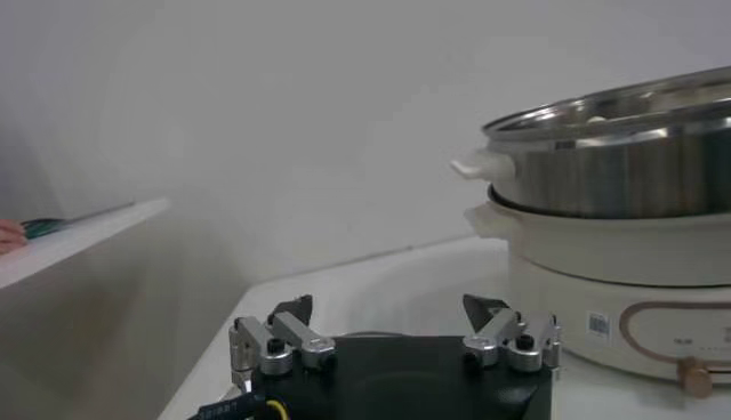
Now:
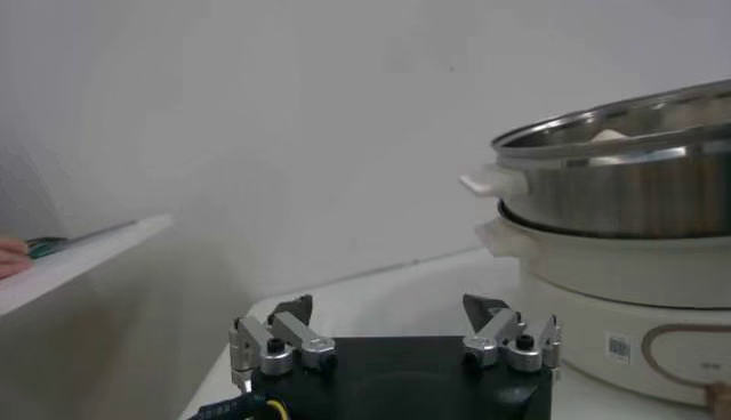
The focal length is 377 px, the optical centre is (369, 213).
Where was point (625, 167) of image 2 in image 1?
[609, 148]
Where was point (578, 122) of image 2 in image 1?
[569, 110]
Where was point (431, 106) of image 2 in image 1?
[427, 93]
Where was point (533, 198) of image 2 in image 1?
[520, 180]
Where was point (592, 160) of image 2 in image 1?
[578, 142]
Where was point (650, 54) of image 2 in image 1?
[645, 44]
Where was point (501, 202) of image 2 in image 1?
[491, 187]
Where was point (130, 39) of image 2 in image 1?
[127, 20]
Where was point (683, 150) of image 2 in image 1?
[665, 131]
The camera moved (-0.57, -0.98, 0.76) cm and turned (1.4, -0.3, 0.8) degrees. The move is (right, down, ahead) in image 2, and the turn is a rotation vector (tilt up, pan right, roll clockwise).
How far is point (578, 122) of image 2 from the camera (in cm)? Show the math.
Same point in image 1: (569, 110)
Lens distortion: small
With the camera's turn undone = (569, 110) rotated by (-1.4, 0.3, -0.8) degrees = (569, 117)
Parallax in x = 569 - 578 = -9 px, too small to triangulate
Depth ≈ 45.8 cm
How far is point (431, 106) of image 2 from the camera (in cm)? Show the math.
Same point in image 1: (427, 93)
Lens distortion: small
With the camera's turn undone = (427, 93) rotated by (-1.4, 0.3, -0.8) degrees = (427, 102)
Parallax in x = 427 - 431 = -4 px, too small to triangulate
Depth ≈ 64.3 cm
